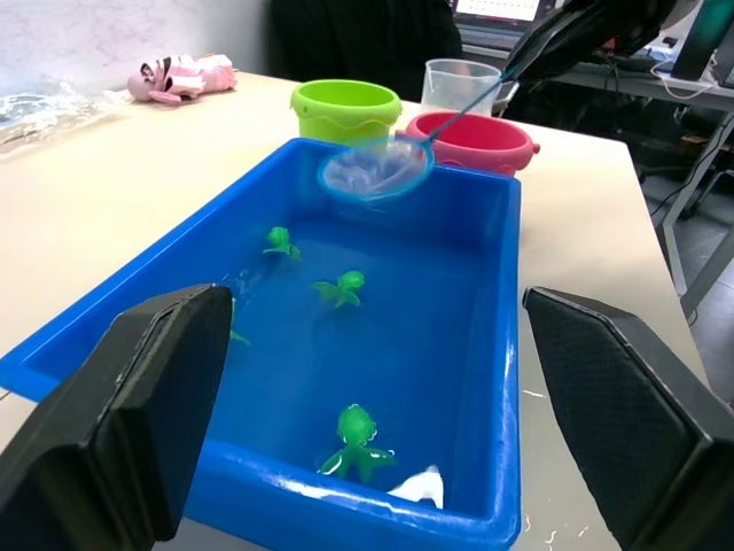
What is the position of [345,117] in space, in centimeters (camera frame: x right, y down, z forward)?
(-1.7, -14.2, 40.5)

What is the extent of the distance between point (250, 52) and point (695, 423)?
3.460 feet

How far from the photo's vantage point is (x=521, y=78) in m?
0.292

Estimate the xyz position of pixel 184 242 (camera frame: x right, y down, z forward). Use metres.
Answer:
(-0.098, -0.017, 0.242)

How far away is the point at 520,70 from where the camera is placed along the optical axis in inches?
11.33

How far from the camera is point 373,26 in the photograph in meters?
0.954

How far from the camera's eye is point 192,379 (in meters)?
0.072

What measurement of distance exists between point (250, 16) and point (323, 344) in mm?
896

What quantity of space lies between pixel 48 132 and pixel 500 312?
0.571 meters

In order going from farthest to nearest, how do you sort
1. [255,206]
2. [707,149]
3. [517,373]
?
[707,149]
[255,206]
[517,373]

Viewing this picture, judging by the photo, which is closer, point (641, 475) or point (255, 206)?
point (641, 475)

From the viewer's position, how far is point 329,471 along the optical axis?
19.2 cm

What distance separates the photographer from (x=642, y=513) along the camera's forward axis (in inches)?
2.38

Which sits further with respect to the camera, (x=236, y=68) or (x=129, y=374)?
(x=236, y=68)

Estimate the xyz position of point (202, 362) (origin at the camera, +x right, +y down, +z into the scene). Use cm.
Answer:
(-2.8, 1.5, 7.7)

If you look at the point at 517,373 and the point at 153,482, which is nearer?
the point at 153,482

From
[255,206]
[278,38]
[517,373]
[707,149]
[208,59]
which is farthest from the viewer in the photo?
[707,149]

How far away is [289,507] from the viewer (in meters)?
0.136

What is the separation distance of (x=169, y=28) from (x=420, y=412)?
2.687ft

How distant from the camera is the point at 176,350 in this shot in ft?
0.213

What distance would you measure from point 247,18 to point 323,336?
88.2 cm

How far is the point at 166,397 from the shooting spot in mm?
61
